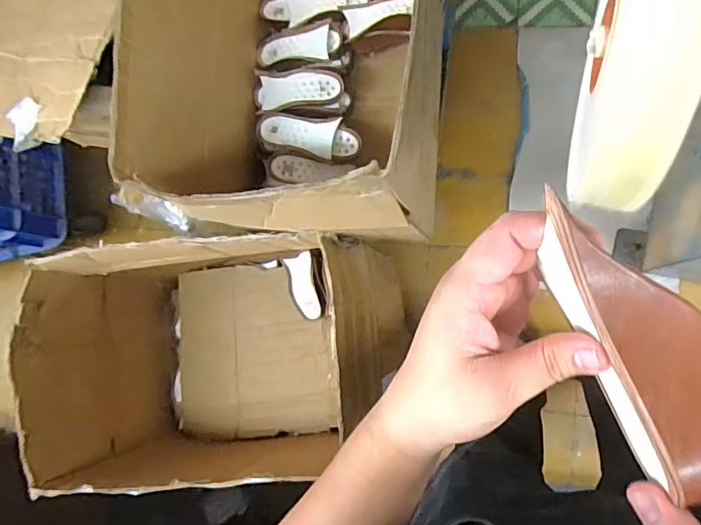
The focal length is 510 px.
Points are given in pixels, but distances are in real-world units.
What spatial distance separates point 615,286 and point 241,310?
4.077 feet

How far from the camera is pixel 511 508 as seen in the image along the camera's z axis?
450mm

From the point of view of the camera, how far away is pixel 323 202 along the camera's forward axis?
0.716m

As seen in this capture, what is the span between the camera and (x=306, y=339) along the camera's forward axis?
4.381ft

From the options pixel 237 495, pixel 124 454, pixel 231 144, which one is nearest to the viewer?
pixel 231 144

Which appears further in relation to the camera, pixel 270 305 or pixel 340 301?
pixel 270 305

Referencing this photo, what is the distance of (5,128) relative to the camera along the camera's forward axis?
99.0cm

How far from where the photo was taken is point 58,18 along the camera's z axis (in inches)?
38.88

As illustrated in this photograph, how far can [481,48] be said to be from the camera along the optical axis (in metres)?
1.323

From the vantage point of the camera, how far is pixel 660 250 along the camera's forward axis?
3.452 ft

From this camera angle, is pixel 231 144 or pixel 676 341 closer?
pixel 676 341

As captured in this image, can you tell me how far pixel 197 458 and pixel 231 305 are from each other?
38.0 cm

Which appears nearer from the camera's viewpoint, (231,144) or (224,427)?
(231,144)

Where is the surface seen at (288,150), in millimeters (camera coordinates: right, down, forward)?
(-112, -218, 1026)

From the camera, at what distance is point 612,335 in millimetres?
233

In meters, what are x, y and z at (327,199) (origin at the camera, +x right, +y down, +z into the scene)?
(-0.027, -0.085, 0.701)

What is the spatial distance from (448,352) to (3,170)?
1369mm

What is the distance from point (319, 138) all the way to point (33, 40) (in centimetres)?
52.1

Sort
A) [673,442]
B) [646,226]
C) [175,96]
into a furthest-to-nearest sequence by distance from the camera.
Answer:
[646,226], [175,96], [673,442]

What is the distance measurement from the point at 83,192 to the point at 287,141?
70.9 centimetres

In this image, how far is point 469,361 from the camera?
267 millimetres

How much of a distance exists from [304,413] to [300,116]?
727 mm

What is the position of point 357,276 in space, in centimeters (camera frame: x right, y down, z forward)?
(2.0, 2.9, 105.2)
